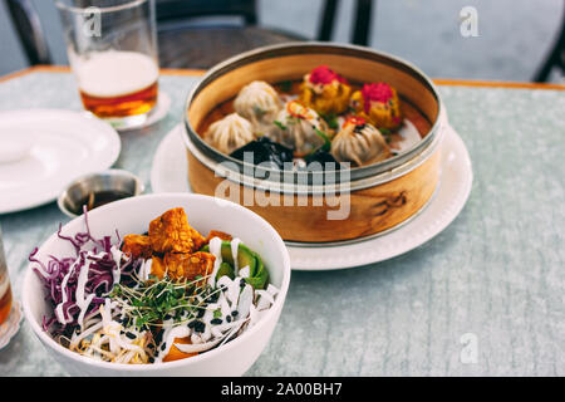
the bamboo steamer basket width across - 19.7 centimeters
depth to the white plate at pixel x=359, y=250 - 66.3 centimeters
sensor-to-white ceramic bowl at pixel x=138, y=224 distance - 62.7 centimeters
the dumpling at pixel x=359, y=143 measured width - 4.9 centimeters
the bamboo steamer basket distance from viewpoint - 64.0 centimeters
